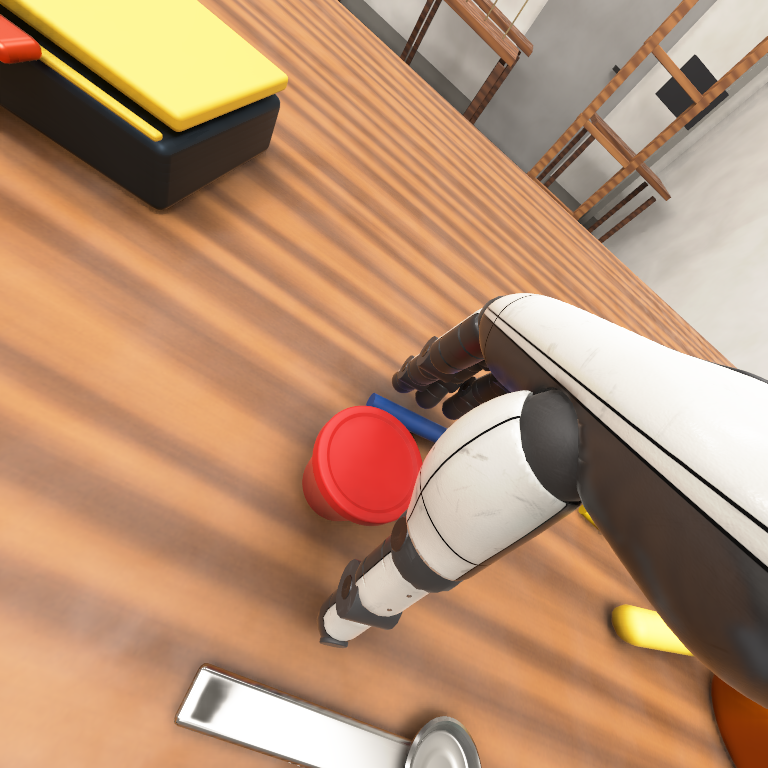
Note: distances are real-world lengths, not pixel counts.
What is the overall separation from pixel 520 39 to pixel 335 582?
12.404 ft

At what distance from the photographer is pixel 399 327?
13.95 inches

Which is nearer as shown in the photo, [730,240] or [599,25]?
[730,240]

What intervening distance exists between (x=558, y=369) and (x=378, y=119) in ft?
2.05

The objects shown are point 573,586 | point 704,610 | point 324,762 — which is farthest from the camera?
point 573,586

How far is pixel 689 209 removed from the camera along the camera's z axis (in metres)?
2.92

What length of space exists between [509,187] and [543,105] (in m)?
3.77

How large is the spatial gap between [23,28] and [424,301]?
34.4cm

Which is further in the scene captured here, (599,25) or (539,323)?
(599,25)

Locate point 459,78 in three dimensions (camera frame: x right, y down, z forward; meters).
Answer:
(0.742, -3.002, 3.505)

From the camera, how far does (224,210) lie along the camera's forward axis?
0.31m

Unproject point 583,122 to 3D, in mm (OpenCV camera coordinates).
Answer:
(1216, -1593, 2174)

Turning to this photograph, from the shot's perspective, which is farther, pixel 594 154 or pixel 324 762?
pixel 594 154

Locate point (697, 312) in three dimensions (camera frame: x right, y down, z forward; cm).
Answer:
(204.2, -46.6, 232.3)

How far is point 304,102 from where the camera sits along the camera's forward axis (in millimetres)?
469

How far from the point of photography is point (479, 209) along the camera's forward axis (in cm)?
60.8

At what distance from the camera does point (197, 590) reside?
0.18m

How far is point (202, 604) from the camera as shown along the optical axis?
177 millimetres

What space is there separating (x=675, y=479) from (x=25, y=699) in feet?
0.75

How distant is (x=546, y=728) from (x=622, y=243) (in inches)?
165.43

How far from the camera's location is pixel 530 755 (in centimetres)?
22.5

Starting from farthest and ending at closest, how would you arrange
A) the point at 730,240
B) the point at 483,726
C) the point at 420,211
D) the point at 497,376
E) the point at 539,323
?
1. the point at 730,240
2. the point at 420,211
3. the point at 483,726
4. the point at 497,376
5. the point at 539,323

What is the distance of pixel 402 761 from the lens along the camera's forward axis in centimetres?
18.4
